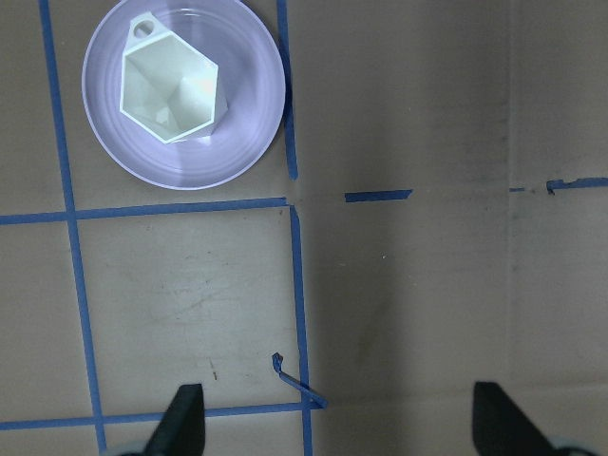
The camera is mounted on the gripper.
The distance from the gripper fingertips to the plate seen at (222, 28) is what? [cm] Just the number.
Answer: 40
